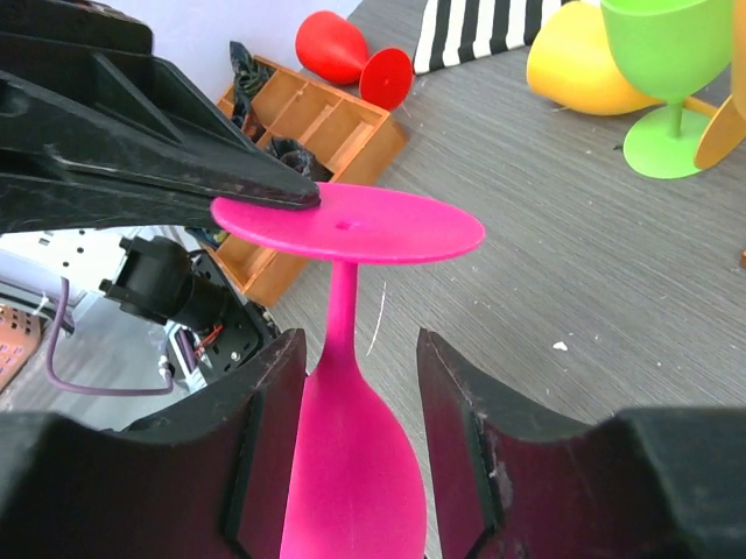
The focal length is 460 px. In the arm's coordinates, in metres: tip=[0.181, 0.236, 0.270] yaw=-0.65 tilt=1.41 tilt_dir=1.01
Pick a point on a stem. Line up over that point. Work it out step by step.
Stem: at (674, 107)
Going straight down, the gripper lands at: (360, 339)
Error right in the picture ≈ 0.159 m
Error up in the picture ≈ 0.229 m
Picture right, in the arm's axes = (cos(yaw), sin(yaw)) = (cos(-0.65), sin(-0.65)) = (0.796, -0.605)
Picture up, in the arm's axes = (-sin(yaw), cos(yaw)) = (0.605, 0.796)
Move = error right * picture right + error up * picture up = 0.159 * (0.796, -0.605) + 0.229 * (0.605, 0.796) = (0.265, 0.086) m
Target = tip + move = (0.181, 0.236) + (0.265, 0.086) = (0.446, 0.322) m
Distance to move = sqrt(0.265^2 + 0.086^2) = 0.279 m
Lined up to begin with (within 0.02 m)? 0.279 >= 0.02, so no
